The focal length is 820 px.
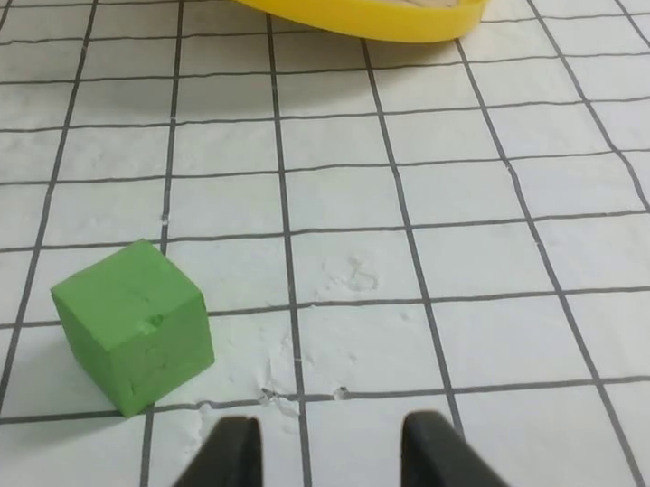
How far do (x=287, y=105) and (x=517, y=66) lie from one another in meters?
0.120

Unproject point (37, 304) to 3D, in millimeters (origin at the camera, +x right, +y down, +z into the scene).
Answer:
(-105, 22, 297)

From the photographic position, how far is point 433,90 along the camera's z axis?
0.404 meters

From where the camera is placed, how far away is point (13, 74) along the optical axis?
0.411m

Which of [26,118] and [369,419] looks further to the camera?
[26,118]

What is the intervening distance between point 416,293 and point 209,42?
0.683ft

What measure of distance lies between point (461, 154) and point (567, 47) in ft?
0.372

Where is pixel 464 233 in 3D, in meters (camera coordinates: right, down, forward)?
(0.055, -0.004, 0.327)

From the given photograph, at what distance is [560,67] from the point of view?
42.0 cm

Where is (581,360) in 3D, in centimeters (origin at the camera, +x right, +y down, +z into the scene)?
(8.6, 3.9, 27.9)

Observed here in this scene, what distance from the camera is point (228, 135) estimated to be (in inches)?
14.78

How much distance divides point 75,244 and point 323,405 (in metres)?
0.124

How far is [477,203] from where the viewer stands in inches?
13.41

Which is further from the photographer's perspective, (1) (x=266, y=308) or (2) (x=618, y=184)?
(2) (x=618, y=184)

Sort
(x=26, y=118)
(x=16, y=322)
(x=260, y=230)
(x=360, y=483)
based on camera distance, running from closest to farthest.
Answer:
(x=360, y=483) → (x=16, y=322) → (x=260, y=230) → (x=26, y=118)

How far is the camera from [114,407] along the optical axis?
262mm

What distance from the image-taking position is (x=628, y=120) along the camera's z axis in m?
0.385

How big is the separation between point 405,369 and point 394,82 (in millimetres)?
182

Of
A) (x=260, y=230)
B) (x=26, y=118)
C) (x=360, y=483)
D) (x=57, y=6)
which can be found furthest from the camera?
(x=57, y=6)

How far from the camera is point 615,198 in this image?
34.3 cm

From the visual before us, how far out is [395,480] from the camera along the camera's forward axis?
0.802 ft

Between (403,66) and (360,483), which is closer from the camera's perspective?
(360,483)

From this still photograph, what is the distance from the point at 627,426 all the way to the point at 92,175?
0.233m
